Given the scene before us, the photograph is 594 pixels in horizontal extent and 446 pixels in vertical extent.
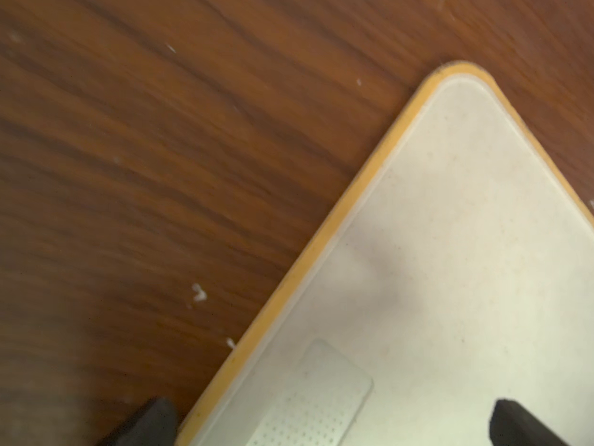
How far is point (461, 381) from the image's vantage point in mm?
130

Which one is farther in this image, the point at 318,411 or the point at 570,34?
the point at 570,34

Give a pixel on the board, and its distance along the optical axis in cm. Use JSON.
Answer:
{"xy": [469, 235], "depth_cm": 13.0}

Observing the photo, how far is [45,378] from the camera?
0.315 ft

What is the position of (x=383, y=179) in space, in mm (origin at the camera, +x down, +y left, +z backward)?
(-15, -34, -120)

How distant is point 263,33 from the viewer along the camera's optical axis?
0.355 feet

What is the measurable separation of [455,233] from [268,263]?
7.9 cm

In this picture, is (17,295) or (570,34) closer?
(17,295)

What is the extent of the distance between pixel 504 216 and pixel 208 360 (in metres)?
0.13

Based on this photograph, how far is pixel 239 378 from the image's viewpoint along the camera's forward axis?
0.354 feet

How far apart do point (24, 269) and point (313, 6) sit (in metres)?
0.12

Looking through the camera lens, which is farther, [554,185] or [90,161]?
[554,185]

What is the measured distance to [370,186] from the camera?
0.12 m

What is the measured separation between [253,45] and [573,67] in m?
0.16

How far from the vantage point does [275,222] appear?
11.0cm

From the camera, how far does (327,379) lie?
115 millimetres

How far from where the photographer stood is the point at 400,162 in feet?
0.40

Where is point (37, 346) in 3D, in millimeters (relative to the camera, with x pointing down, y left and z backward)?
(31, 70, -96)
